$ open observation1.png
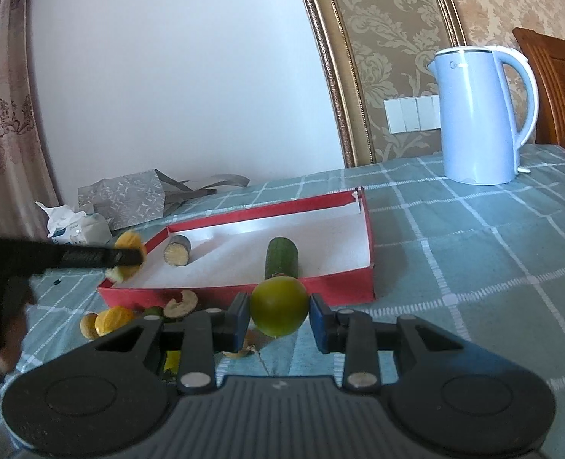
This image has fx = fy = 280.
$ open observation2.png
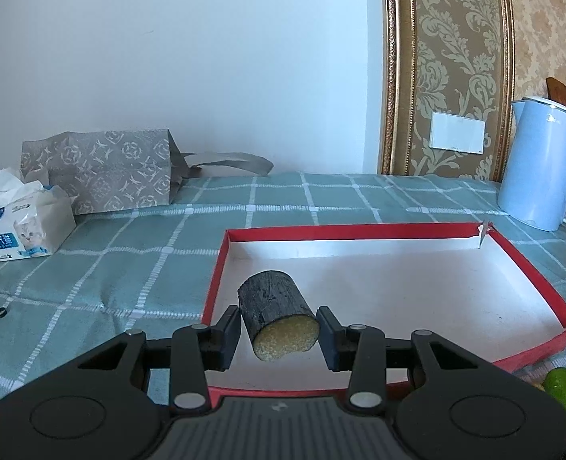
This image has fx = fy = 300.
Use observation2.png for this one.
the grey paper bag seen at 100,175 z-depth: 405 millimeters.
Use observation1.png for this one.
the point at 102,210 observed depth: 619 millimeters.
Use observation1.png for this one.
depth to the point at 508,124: 333 millimeters.
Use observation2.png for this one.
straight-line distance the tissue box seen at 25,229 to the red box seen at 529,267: 598 millimeters.
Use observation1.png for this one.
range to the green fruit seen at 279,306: 130 millimeters.
